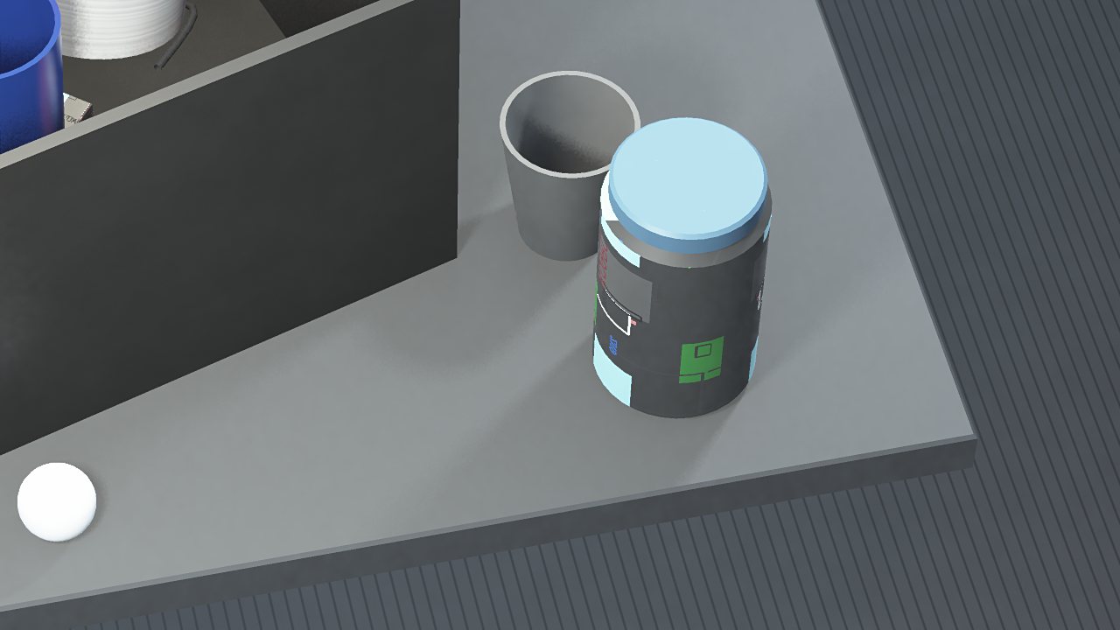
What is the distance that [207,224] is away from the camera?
206.6 cm

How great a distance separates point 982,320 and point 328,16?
1143 millimetres

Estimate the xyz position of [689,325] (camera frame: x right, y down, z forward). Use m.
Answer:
(0.066, 0.005, 2.072)

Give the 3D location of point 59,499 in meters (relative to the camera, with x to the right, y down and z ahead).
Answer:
(-0.251, 0.092, 2.055)

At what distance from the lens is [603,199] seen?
205.9cm

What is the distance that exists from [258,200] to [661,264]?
0.209 meters

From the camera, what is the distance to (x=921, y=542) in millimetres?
3111

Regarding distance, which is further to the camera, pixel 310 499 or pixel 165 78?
pixel 165 78

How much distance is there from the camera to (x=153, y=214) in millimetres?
2037

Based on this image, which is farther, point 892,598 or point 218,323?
point 892,598

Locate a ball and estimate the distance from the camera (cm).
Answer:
(57, 501), 205.5 cm

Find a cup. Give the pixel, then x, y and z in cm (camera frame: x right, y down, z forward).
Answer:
(563, 157), at (0.2, -8.5, 221.7)

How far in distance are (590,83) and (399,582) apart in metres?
0.965

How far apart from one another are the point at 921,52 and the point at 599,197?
1.300 meters

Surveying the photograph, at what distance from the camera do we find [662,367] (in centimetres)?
210.1

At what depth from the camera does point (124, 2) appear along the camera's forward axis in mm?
2127

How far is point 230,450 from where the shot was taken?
2.122m

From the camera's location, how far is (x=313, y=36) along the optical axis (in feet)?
6.579

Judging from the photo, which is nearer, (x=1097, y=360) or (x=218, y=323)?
(x=218, y=323)
